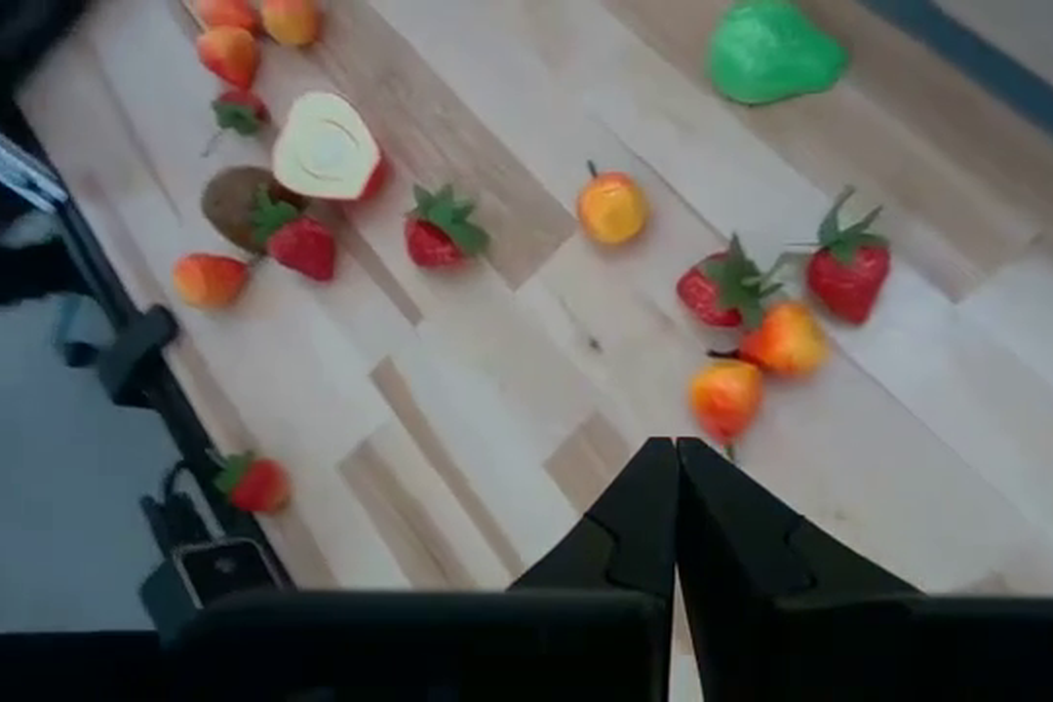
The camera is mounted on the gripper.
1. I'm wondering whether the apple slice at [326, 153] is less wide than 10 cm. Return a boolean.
True
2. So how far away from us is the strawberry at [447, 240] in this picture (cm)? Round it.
Approx. 31 cm
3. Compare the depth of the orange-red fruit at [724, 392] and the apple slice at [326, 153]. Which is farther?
The apple slice
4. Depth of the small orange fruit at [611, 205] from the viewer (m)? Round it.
Approx. 0.28 m
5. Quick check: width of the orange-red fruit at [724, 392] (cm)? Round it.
Approx. 3 cm
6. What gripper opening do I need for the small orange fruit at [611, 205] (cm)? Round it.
Approx. 3 cm
